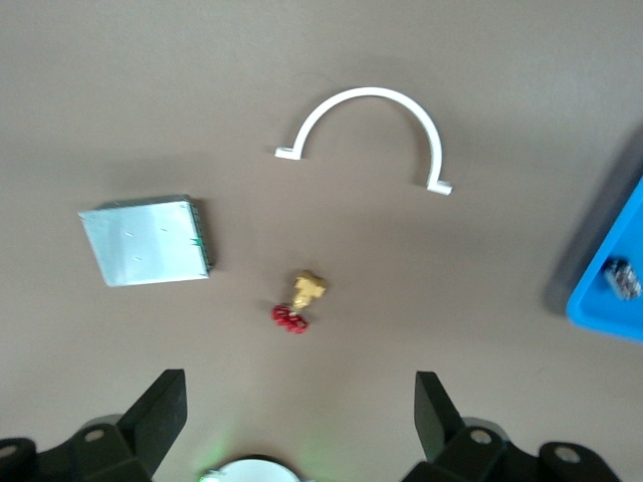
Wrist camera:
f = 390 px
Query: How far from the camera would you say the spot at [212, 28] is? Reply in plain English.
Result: About 0.398 metres from the camera.
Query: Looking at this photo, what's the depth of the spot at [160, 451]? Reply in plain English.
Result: 0.126 metres.
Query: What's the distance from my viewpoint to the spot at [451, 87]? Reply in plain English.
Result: It's roughly 0.414 metres from the lens.
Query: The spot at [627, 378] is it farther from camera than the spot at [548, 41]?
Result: yes
